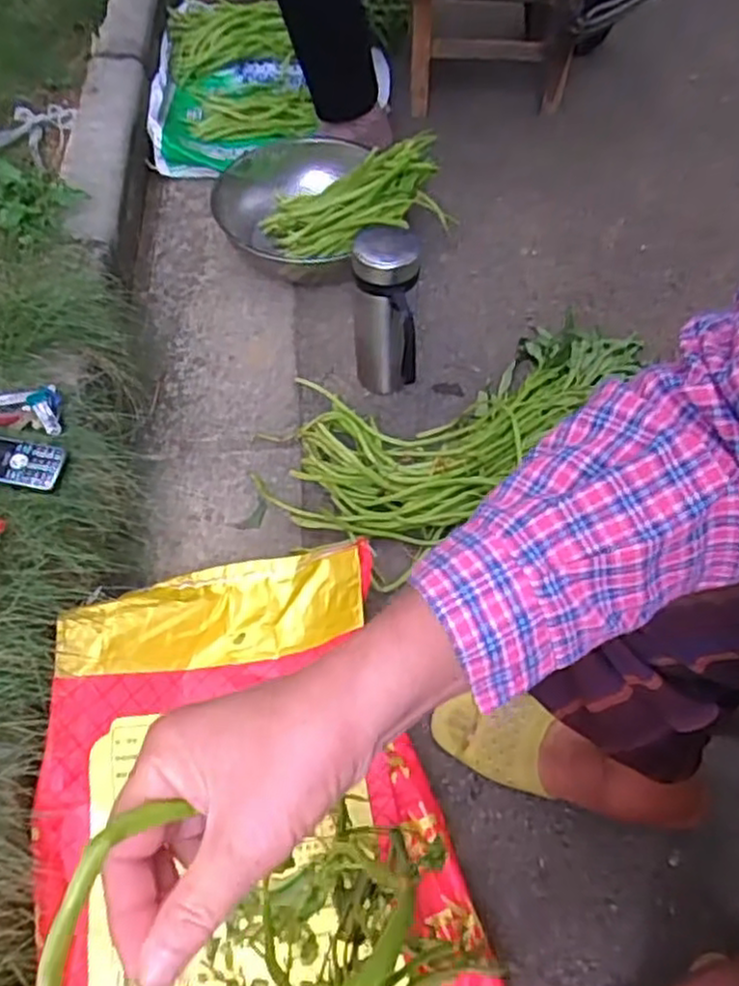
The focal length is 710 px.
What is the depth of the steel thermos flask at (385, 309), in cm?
93.8
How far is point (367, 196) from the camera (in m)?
1.131
